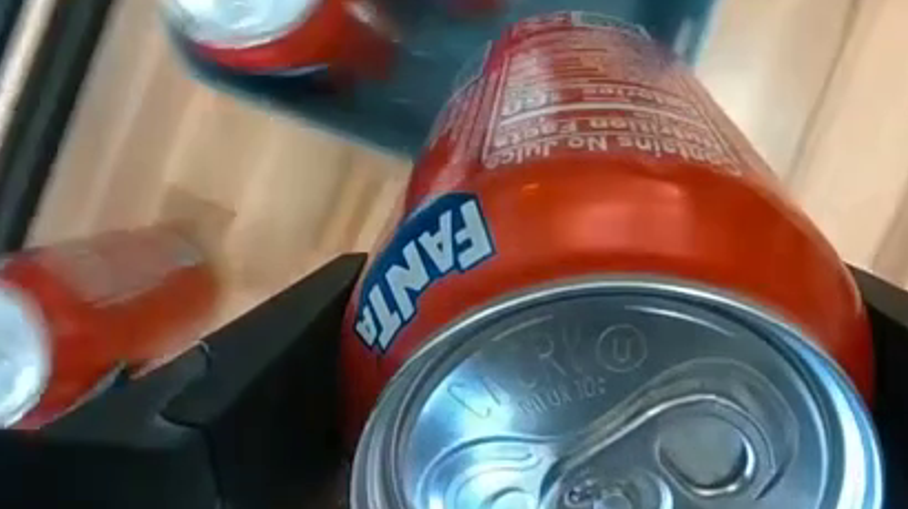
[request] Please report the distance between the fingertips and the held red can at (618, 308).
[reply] 4.4 centimeters
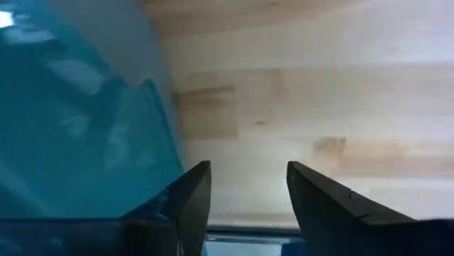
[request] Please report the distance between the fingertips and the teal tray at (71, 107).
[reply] 11.1 centimeters
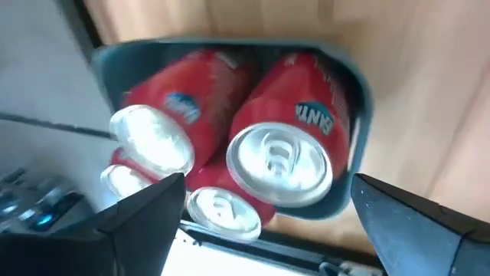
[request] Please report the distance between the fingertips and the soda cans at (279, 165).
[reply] 2.1 centimeters
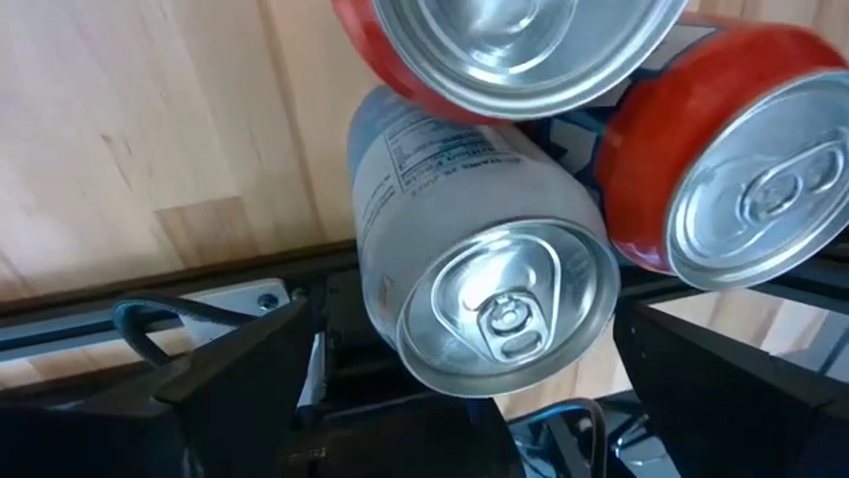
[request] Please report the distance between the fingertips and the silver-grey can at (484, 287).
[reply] 1.9 centimeters
